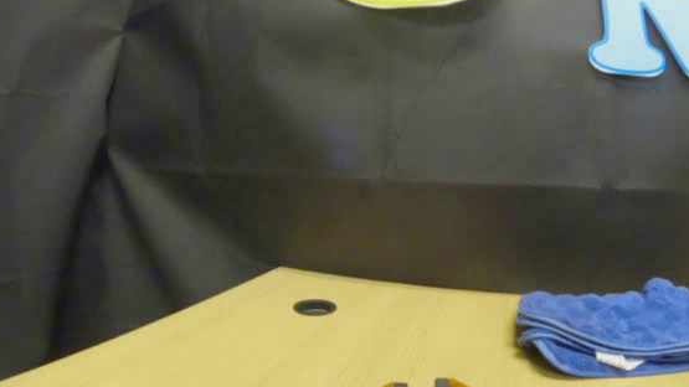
(1) Farther one, the folded blue towel at pixel (x=647, y=329) or point (x=268, y=195)? Reply in plain English.
Solution: Point (x=268, y=195) is farther.
(2) point (x=544, y=80) further from lens than point (x=364, y=119)
Solution: Nope.
(3) What's the range from the camera to point (x=394, y=164)? Reply in plain English.
Solution: That's 572 millimetres.
(4) Given point (x=500, y=323) and point (x=144, y=189), return the one closer to the camera. Reply in plain English.
Solution: point (x=500, y=323)
(5) From where this photo was taken, how far away is point (x=397, y=269)? Reply in plain English.
Solution: Around 608 millimetres.
(6) Let me check the distance from the folded blue towel at pixel (x=647, y=329) to point (x=500, y=323). Reply in plain English.
Solution: Looks like 185 millimetres.
